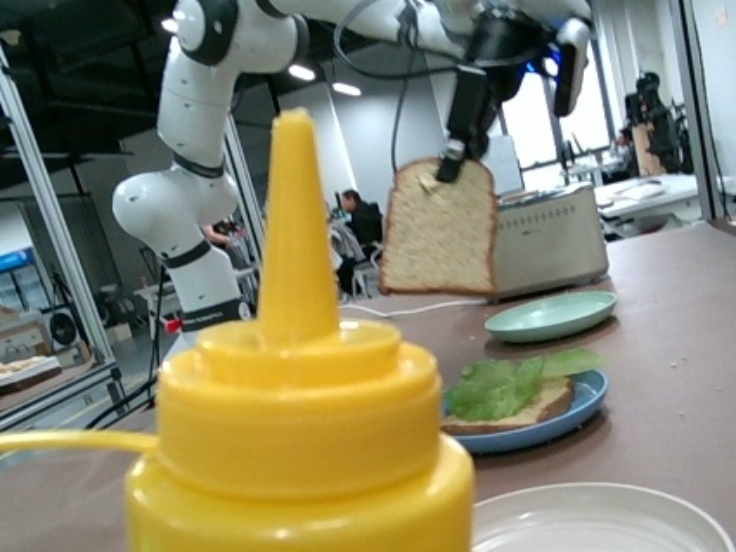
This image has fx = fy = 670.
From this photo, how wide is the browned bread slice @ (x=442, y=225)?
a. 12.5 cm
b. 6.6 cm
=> a
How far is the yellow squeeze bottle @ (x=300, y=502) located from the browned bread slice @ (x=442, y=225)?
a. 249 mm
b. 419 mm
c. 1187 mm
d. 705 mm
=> d
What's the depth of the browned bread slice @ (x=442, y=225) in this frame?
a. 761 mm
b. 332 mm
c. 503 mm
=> a
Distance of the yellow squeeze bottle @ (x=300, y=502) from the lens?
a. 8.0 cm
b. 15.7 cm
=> a
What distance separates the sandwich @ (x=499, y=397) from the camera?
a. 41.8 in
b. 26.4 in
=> b
